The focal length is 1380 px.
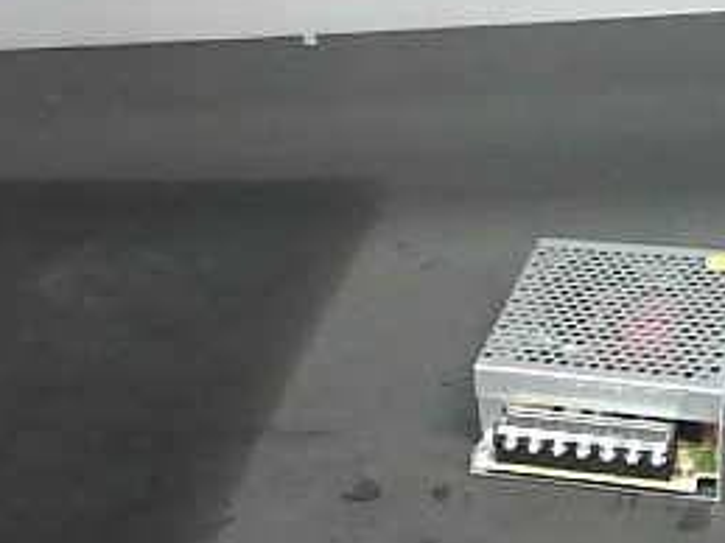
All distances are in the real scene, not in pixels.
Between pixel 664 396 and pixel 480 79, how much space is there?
43.0 centimetres

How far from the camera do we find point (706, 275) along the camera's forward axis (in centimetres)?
56.0

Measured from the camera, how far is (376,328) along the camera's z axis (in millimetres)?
630

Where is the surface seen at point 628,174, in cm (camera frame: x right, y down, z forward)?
(14.3, -5.3, 74.3)

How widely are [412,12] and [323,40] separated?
0.215 ft

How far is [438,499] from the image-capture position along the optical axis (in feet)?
1.689

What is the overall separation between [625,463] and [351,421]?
122 mm

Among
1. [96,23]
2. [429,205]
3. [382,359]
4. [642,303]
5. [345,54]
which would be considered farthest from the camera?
[96,23]

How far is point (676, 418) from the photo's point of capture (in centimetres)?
49.8

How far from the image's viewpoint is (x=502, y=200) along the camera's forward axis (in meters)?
0.732

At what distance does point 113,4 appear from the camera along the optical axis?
1.006 meters

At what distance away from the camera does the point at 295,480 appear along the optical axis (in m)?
0.538

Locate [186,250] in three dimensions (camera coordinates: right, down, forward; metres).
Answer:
(-0.089, -0.010, 0.723)

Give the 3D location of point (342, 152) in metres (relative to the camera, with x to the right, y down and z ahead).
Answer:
(-0.011, -0.068, 0.807)

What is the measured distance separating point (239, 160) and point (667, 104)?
0.834 ft

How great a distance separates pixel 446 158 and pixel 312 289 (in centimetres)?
15.6

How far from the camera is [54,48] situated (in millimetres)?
1017

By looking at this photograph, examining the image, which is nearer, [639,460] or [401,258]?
[639,460]

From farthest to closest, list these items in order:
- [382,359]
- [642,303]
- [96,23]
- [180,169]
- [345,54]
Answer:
[96,23]
[345,54]
[180,169]
[382,359]
[642,303]

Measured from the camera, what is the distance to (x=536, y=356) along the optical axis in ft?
1.705

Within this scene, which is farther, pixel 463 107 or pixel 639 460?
pixel 463 107

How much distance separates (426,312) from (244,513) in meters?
0.154

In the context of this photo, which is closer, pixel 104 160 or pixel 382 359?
pixel 382 359
